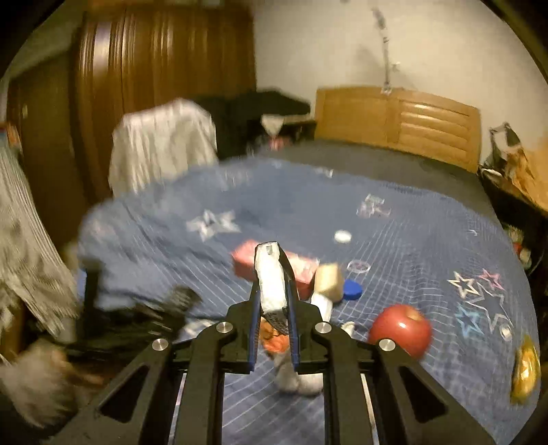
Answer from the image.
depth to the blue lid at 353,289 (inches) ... 11.3
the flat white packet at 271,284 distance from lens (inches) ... 4.8
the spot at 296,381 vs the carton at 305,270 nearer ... spot at 296,381
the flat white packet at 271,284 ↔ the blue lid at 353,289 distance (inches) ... 8.3
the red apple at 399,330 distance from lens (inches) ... 6.7
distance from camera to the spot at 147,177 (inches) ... 44.5
